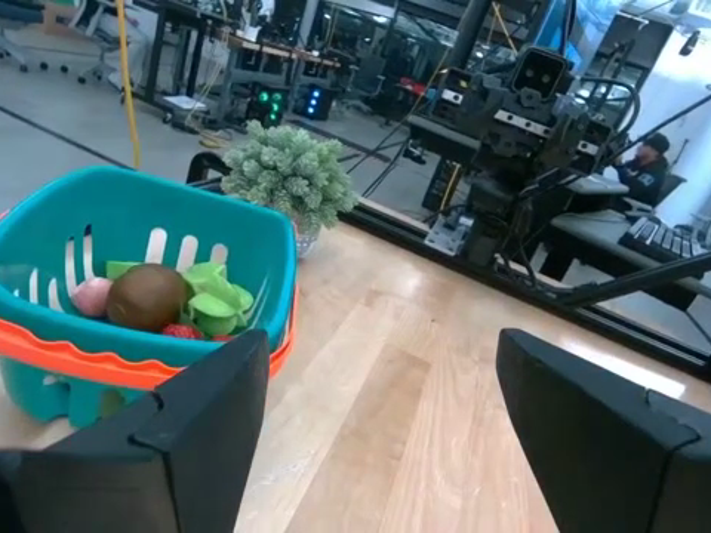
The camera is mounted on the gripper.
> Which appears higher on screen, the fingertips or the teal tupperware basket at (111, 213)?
The teal tupperware basket at (111, 213)
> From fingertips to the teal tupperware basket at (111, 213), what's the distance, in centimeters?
Approx. 35.0 centimeters
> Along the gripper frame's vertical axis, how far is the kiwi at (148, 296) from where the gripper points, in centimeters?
Down: 7.6 centimeters
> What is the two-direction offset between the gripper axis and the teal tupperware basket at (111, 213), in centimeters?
Left: 20.1 centimeters, down: 3.4 centimeters
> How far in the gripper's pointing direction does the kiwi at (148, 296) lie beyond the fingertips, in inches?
Approx. 8.4 inches
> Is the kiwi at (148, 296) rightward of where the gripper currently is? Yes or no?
No
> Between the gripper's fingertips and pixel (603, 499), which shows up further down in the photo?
Pixel (603, 499)
